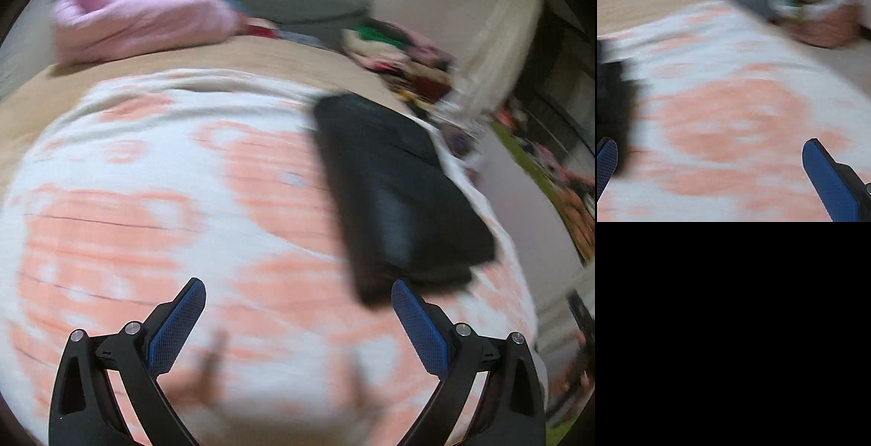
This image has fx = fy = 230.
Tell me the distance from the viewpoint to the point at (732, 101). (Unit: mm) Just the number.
355

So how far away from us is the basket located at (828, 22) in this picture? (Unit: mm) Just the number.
1255

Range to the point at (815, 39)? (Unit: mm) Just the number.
1351

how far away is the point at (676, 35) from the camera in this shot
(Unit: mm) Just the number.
588

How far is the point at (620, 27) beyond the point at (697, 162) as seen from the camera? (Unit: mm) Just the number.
464

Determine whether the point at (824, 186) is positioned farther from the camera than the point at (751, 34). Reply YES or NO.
NO

